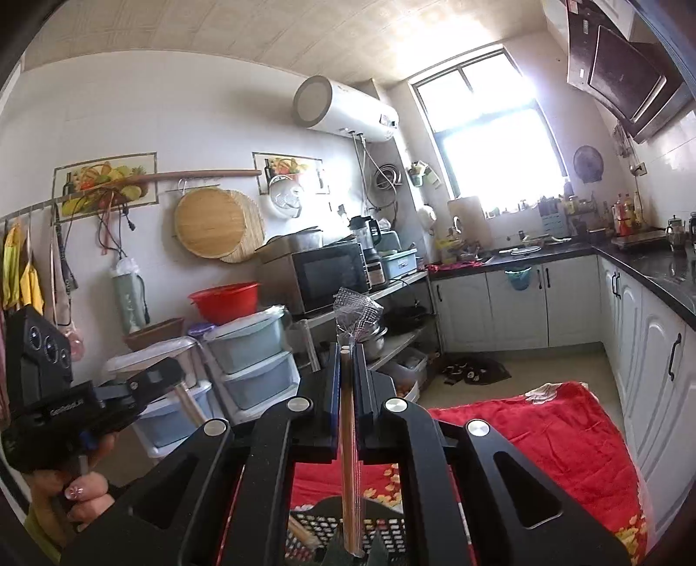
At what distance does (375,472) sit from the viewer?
16.02 inches

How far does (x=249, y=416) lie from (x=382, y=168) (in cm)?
200.8

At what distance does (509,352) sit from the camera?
5.279ft

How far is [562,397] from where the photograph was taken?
0.389 m

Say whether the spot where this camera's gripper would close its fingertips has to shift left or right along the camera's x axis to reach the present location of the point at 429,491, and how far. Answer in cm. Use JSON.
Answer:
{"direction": "right", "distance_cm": 1.7}

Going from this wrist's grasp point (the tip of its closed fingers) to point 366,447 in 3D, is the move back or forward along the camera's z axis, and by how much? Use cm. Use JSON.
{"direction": "back", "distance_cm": 6.6}

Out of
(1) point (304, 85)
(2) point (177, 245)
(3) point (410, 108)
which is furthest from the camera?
(3) point (410, 108)

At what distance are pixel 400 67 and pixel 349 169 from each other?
1.258 metres

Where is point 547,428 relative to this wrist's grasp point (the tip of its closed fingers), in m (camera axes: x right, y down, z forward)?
(0.378, 0.229, 0.212)

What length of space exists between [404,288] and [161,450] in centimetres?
187.8

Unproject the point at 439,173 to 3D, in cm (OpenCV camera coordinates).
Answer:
(84.9, -102.7, 216.9)

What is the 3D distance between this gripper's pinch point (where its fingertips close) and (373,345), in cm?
126.9

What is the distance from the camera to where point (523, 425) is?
38.1 centimetres

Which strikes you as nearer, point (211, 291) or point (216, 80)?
point (211, 291)

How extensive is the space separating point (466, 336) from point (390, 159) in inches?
62.25

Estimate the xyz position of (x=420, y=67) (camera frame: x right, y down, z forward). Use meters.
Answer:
(0.738, -2.147, 1.886)

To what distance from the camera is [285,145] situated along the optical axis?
1.569 m

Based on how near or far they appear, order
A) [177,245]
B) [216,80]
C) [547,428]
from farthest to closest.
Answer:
[216,80]
[177,245]
[547,428]

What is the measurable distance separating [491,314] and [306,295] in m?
1.292

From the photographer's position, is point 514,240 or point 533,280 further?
point 514,240

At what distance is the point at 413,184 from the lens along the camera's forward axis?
2.147m

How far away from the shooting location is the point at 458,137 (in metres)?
2.046

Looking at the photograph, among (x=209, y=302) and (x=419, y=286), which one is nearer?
(x=209, y=302)

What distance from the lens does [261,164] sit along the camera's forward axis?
4.665 feet

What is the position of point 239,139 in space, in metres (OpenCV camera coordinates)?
(-0.631, -0.874, 1.319)

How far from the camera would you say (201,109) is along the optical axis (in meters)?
1.141

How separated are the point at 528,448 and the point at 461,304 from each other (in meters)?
1.542
